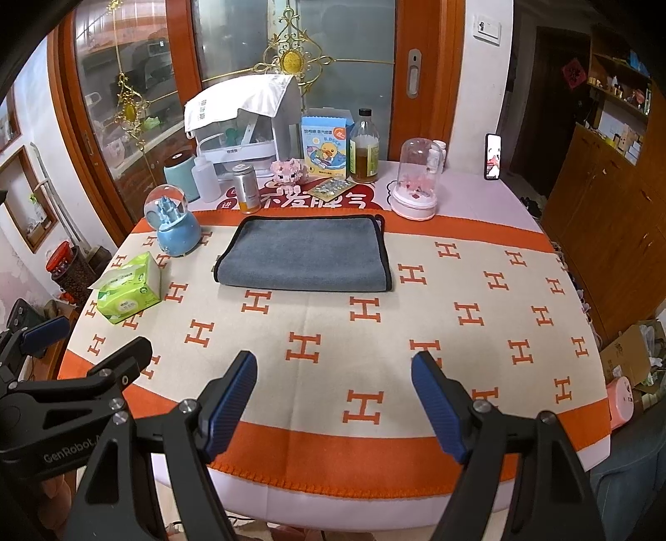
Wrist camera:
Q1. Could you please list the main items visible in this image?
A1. The items in view include a folded grey cloth, a green tissue packet, a snow globe with a blue base, a can, a bottle, a clear dome with a pink base, a blue box, a patterned tablecloth and black gripper arms.

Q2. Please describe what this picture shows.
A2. The picture shows black gripper arms in front of a table covered with an orange and cream patterned cloth, on which a folded grey cloth lies in the middle and various household items stand towards the back, before glass-panelled wooden doors.

Q3. What's the straight distance from the snow globe located at (172, 222) over to the point located at (458, 333)?
A3. 22.2 inches.

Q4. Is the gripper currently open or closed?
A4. The gripper is open.

Q5. Answer this for the image: the point located at (458, 333) closer to the camera than the towel located at (306, 256)? Return a boolean.
A5. True

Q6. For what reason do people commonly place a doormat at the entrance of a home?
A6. A doormat allows people to wipe dirt and moisture from their shoes before entering.

